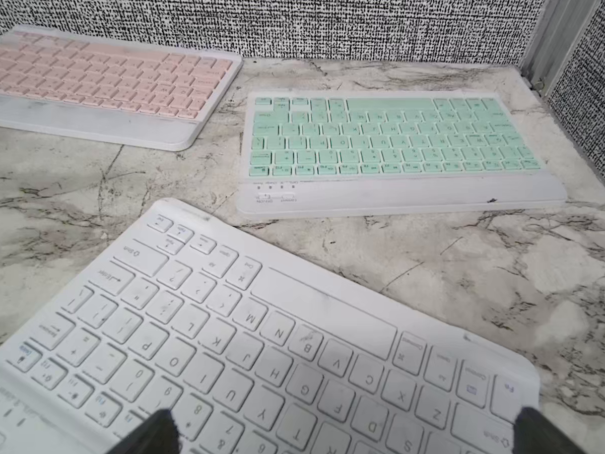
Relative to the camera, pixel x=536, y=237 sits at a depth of 21.3 cm.
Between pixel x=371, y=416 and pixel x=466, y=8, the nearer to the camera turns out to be pixel x=371, y=416.
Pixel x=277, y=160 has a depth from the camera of 27.5 cm.
